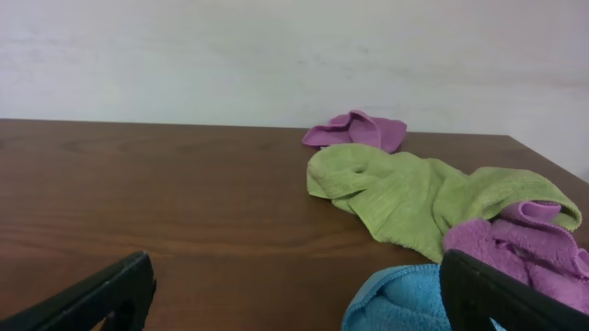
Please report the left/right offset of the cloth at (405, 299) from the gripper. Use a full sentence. Compared with the fingertips, the cloth at (405, 299) sits off to the side by 8.3 centimetres to the right.
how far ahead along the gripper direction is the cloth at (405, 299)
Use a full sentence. The approach depth from the fingertips to the cloth at (405, 299) is about 8.6 centimetres.
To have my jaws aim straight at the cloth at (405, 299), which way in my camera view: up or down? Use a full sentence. In the camera picture, the jaws need to travel toward the cloth at (405, 299) by going down.
